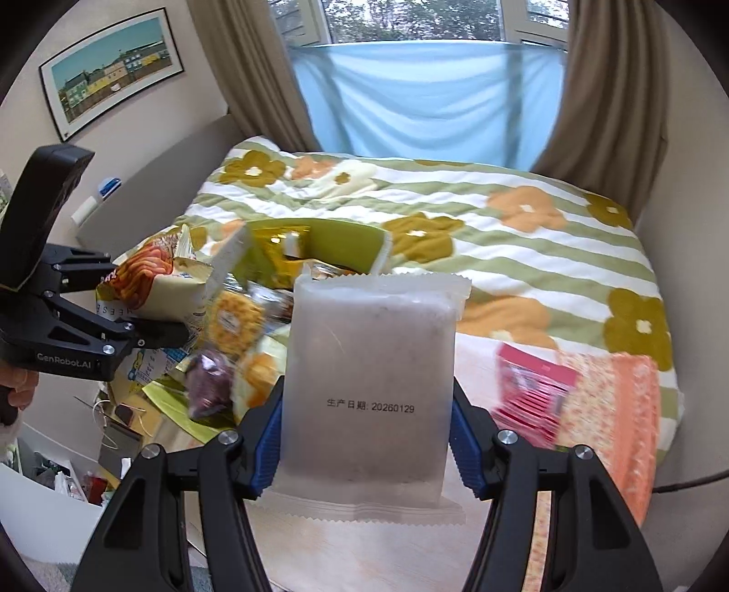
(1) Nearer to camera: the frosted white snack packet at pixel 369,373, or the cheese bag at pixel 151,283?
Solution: the frosted white snack packet
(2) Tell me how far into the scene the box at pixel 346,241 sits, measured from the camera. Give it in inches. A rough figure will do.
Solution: 15 inches
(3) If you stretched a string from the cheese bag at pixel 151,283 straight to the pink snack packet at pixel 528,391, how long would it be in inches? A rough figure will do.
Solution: 13 inches
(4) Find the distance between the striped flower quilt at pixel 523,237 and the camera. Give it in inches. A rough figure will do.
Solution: 27 inches
